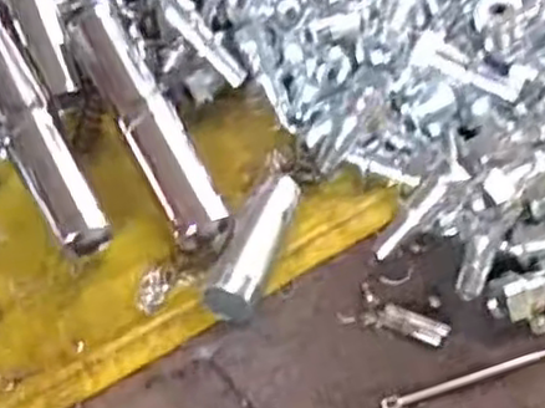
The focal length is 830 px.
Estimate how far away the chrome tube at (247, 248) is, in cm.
36.9
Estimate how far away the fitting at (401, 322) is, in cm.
35.9
